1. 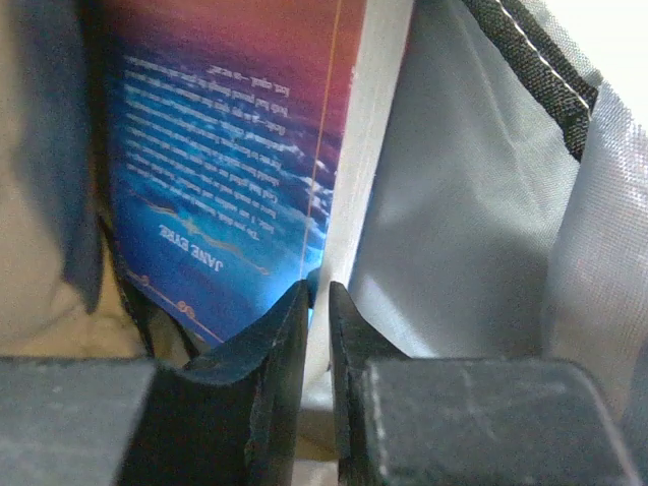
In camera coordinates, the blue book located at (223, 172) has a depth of 15.2 centimeters.
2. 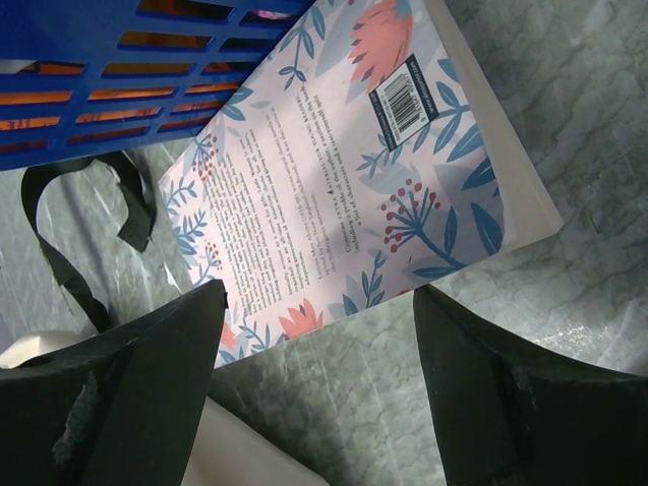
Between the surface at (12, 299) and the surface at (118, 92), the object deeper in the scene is the surface at (12, 299).
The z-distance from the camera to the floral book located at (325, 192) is 17.8 centimeters.
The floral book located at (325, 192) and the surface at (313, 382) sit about 13.2 centimeters from each other.
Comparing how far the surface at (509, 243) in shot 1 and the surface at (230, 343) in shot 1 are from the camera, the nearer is the surface at (230, 343) in shot 1.
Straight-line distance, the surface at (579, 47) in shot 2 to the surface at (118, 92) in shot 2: 17.2 centimeters.
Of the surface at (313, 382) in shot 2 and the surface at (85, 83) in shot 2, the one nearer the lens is the surface at (85, 83) in shot 2.
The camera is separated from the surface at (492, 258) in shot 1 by 14.9 centimeters.
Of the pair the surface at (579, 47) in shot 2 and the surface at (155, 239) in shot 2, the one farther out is the surface at (155, 239) in shot 2.
